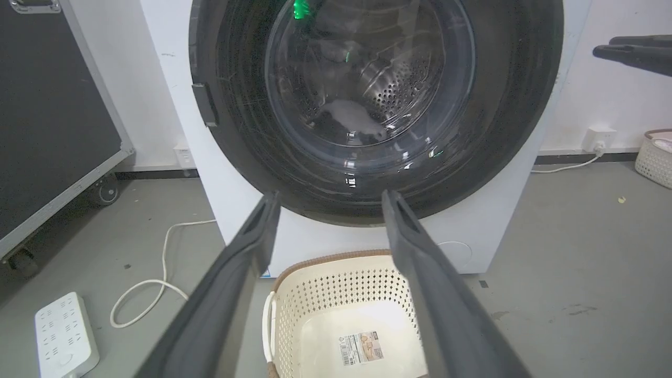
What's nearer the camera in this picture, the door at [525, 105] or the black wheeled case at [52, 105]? door
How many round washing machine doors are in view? There is one round washing machine door.
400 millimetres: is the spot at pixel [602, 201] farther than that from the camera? Yes
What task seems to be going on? Doing laundry with a washing machine
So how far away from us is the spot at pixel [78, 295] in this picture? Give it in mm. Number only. 633
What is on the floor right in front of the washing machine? A cream-coloured basket
